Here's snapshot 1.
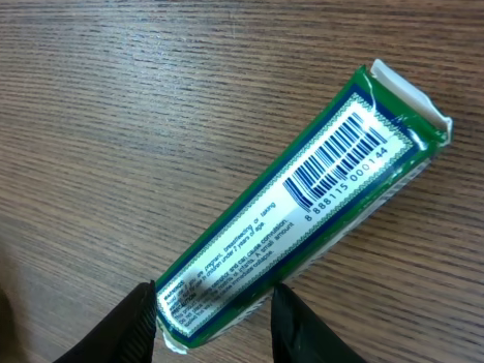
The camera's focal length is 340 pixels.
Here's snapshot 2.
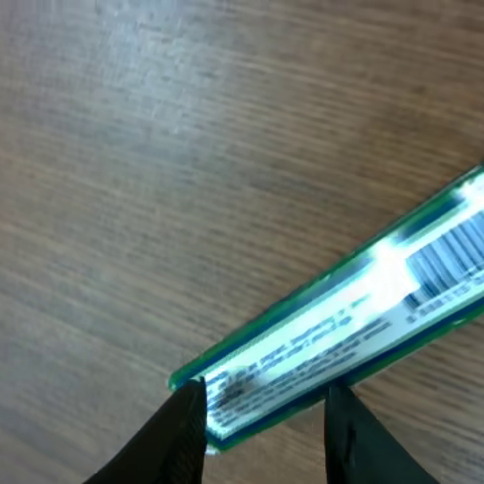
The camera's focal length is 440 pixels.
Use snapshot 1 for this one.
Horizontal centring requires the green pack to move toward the left.
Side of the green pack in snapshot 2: right.
